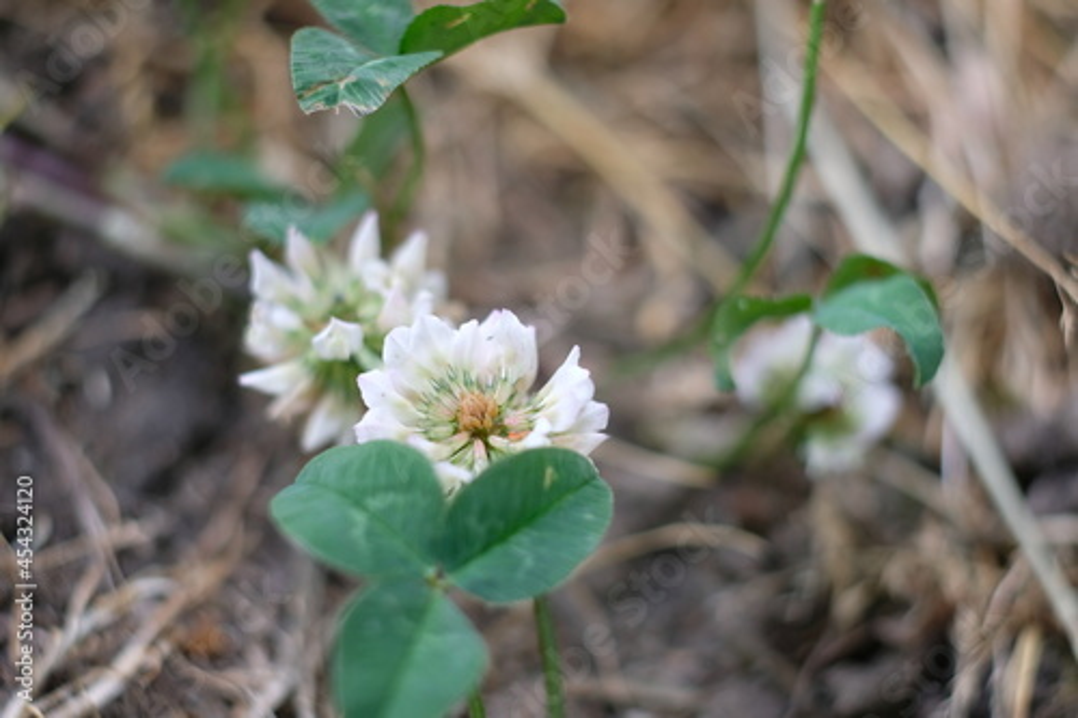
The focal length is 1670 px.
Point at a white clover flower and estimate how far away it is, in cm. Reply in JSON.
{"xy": [477, 395], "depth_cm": 14.3}
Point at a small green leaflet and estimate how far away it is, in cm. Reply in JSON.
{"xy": [524, 525], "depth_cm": 13.4}
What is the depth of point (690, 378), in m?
0.199
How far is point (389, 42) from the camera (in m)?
0.154
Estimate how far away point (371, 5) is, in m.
0.154
